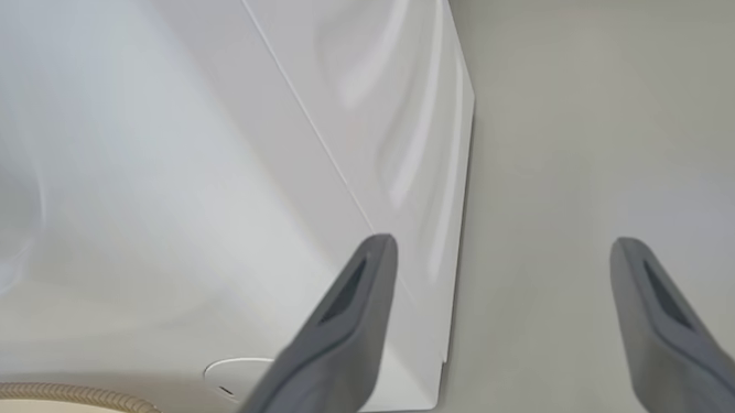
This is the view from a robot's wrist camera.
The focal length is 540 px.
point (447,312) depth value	19.0 in
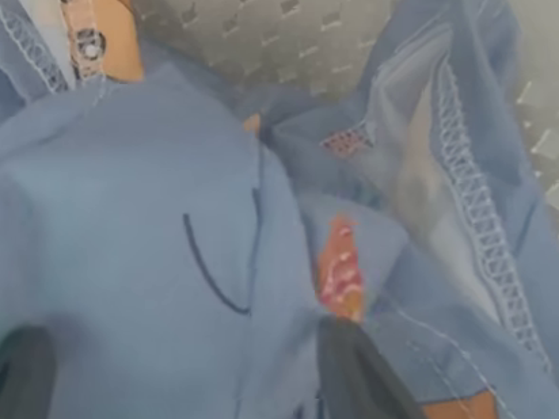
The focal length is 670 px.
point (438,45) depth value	6.2 in
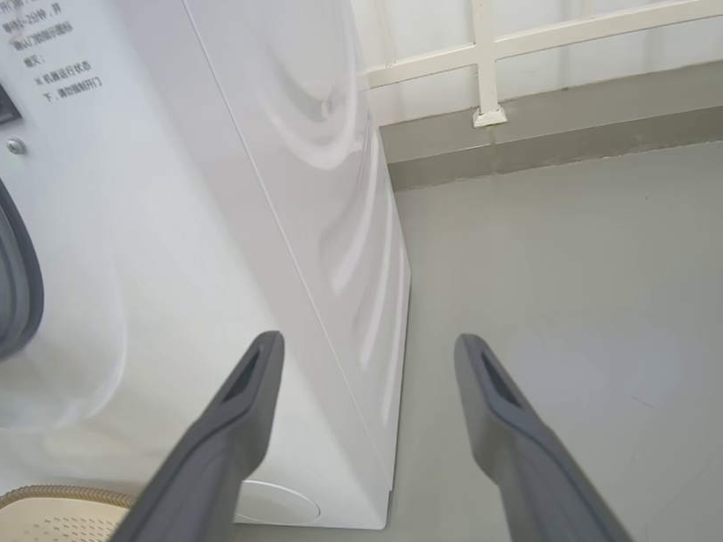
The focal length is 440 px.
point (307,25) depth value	13.3 in
